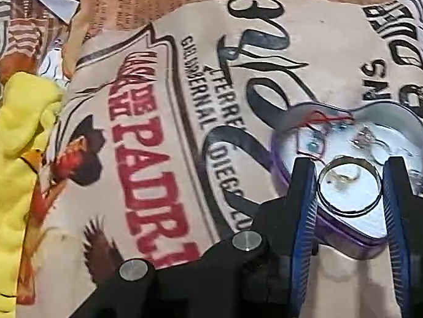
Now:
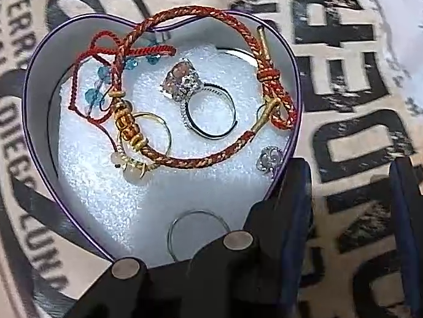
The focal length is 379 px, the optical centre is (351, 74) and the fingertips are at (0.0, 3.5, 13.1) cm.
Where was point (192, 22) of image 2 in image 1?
[368, 107]
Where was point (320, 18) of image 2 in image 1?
[415, 101]
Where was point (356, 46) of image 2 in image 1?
out of view
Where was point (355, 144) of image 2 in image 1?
out of view
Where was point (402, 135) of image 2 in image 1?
out of view
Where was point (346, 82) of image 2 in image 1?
out of view
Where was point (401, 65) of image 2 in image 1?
out of view
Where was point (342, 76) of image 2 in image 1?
out of view
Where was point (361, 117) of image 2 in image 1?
out of view
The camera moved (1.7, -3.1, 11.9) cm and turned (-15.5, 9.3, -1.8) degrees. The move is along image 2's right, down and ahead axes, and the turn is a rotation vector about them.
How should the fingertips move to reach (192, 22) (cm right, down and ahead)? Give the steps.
In image 1: (368, 107)
Lens distortion: too large to triangulate
Estimated depth ≈ 12.2 cm
Right of the camera ≈ -5.5 cm
Down from the camera ≈ -1.8 cm
From the fingertips = (right, down, depth) - fingertips = (-5.5, -1.8, 12.2) - (0.0, 3.5, 13.1) = (-5.5, -5.3, -0.9) cm
Between the fingers? no
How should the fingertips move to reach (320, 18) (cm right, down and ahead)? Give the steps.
In image 1: (415, 101)
Lens distortion: small
Corrected for the turn = (415, 101) rotated by (15.5, -9.3, 1.8) degrees = (354, -1)
Shift in x = 354 - 320 = 34 px
Pixels from centre = 354 - 351 = 3 px
Depth = (focal length · move right - pixels from centre · move ahead) / shift = (379 · 1.7 - 3 · 11.9) / 34 = (644.3 - 35.7) / 34 = 608.6 / 34 = 17.9 cm
Right of the camera = (x - centre x) · depth / focal length = (320 - 351) · 17.9 / 379 = -1.5 cm
Down from the camera = (y - centre y) · depth / focal length = (18 - 74) · 17.9 / 379 = -2.6 cm
From the fingertips = (right, down, depth) - fingertips = (-1.5, -2.6, 17.9) - (0.0, 3.5, 13.1) = (-1.5, -6.1, 4.8) cm
Between the fingers? no
